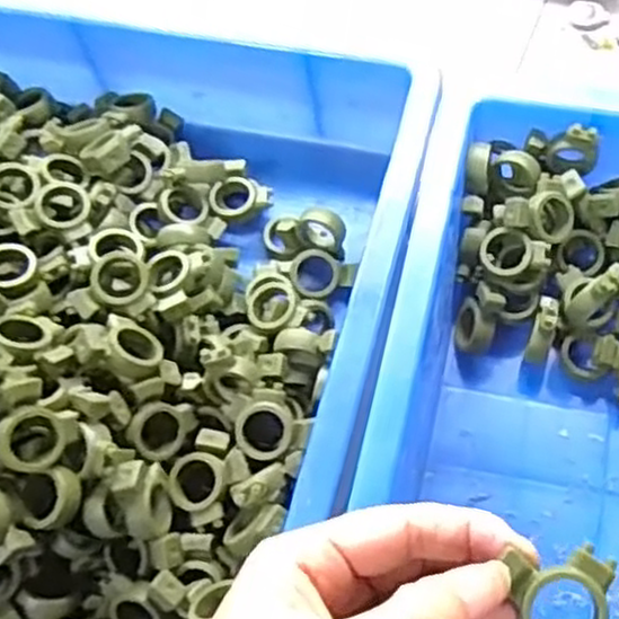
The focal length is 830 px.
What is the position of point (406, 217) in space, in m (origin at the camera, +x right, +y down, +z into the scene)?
(0.047, -0.044, 0.395)

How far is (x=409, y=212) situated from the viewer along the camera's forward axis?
39.6 centimetres

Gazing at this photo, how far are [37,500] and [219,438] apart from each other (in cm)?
8.2

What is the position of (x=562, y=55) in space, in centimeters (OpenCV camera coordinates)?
(16.3, -16.4, 51.9)

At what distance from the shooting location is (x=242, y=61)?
1.578ft

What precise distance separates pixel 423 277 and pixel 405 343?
0.035 meters

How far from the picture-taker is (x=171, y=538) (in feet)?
1.244

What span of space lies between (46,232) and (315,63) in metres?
0.170

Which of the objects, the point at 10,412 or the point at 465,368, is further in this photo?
the point at 465,368

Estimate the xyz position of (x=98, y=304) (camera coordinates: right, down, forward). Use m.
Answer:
(-0.099, -0.002, 0.411)

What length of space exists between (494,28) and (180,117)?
0.213 m

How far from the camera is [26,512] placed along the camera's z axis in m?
0.367

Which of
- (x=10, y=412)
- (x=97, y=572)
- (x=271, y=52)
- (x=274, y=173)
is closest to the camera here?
(x=10, y=412)

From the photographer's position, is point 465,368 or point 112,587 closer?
point 112,587

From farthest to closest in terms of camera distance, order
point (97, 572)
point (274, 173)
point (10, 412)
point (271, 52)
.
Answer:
point (274, 173), point (271, 52), point (97, 572), point (10, 412)

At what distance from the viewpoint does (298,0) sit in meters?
0.575

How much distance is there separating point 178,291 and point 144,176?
9.8 cm

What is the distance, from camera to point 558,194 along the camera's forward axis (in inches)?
16.21

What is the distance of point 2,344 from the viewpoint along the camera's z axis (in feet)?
1.221

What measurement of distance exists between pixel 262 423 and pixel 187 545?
0.063 m

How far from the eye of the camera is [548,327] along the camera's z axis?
40.2 centimetres

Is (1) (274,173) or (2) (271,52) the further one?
(1) (274,173)

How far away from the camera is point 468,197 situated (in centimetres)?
41.9
